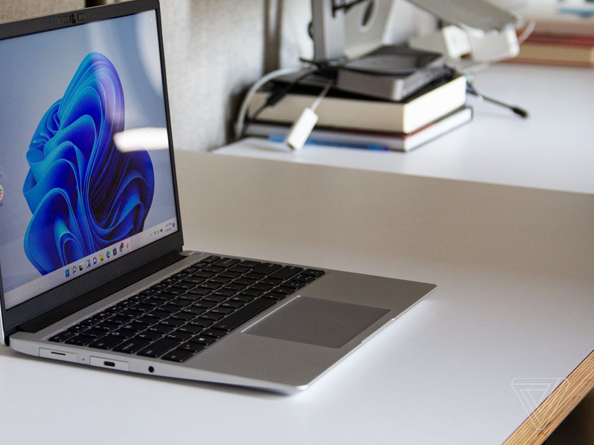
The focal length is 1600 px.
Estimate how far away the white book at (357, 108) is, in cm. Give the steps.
Endpoints: (249, 117), (466, 101)
True span ≈ 26.8 cm
Apparent span = √((466 − 249)² + (117 − 101)²) = 218 px
Depth = focal length × true span ÷ apparent span = 1600 × 26.8 ÷ 218 = 196.7 cm
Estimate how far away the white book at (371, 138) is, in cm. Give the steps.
Endpoints: (243, 134), (473, 117)
True span ≈ 28.5 cm
Apparent span = √((473 − 243)² + (134 − 117)²) = 231 px
Depth = focal length × true span ÷ apparent span = 1600 × 28.5 ÷ 231 = 197.4 cm
